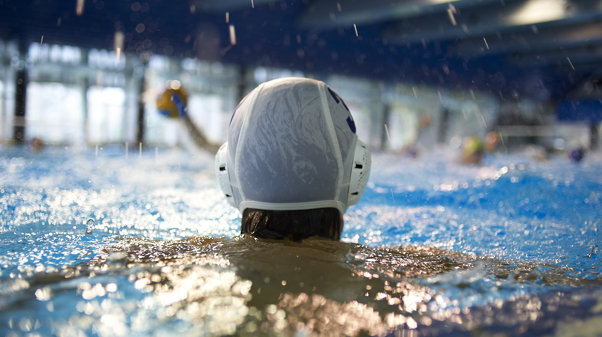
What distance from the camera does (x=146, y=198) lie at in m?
3.70

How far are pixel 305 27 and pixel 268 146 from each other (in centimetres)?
1173

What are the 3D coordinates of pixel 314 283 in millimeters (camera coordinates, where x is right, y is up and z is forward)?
(38, -324, 1141)

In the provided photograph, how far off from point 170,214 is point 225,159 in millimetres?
1396

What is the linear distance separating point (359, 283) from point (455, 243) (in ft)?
5.10

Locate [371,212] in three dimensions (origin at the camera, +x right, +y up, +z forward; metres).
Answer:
(0.62, -0.39, 3.59)

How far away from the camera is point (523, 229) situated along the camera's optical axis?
2957 millimetres

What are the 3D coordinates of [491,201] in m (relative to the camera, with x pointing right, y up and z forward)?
(2.00, -0.35, 4.27)

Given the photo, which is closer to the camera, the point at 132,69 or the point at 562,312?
the point at 562,312

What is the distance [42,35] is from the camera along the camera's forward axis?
438 inches

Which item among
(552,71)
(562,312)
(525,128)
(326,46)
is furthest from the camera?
(525,128)

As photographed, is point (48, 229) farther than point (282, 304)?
Yes

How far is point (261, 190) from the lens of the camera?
1.63 m

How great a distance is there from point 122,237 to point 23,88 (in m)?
12.5

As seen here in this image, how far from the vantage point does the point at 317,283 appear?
3.74 feet

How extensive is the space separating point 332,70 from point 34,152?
10.1m

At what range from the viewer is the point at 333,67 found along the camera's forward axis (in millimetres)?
15359

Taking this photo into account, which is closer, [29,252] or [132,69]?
[29,252]

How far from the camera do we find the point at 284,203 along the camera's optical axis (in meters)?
1.63

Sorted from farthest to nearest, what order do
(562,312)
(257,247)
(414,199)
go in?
(414,199) → (257,247) → (562,312)

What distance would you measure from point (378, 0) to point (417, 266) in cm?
989

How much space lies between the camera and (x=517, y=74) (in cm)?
1891

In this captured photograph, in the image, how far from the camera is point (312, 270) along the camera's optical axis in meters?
1.24
